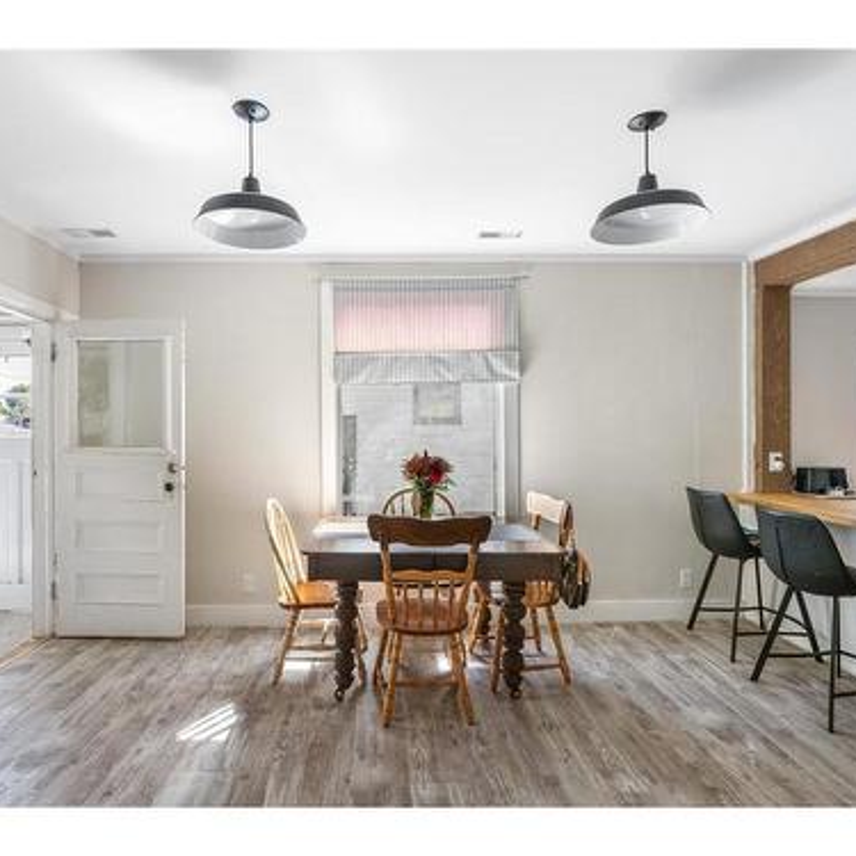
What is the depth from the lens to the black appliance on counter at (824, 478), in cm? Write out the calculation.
Edges: (793, 480), (848, 480)
Actual size across the line of sight ≈ 35.3 cm
Apparent size = 848 − 793 = 55 px
Focal length ≈ 630 px
Distance = focal length × actual size ÷ apparent size = 630 × 35.3 ÷ 55 = 404.3 cm
